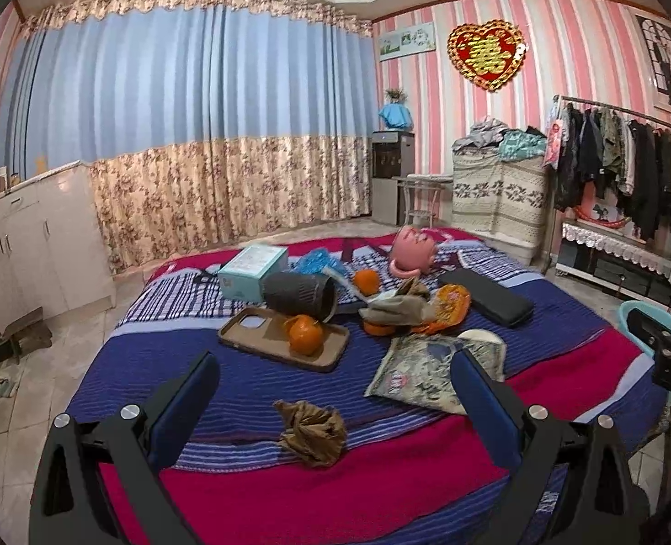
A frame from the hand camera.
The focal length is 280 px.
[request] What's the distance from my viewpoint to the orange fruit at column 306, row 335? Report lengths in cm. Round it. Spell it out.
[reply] twenty-nine centimetres
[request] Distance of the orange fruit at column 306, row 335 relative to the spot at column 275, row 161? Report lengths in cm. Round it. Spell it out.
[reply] two hundred forty-eight centimetres
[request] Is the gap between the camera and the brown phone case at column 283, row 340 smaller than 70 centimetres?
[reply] yes
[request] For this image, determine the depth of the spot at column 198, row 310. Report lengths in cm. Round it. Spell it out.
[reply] thirty-seven centimetres
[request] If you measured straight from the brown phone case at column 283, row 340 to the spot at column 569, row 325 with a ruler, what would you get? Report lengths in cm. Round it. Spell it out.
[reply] thirty-nine centimetres
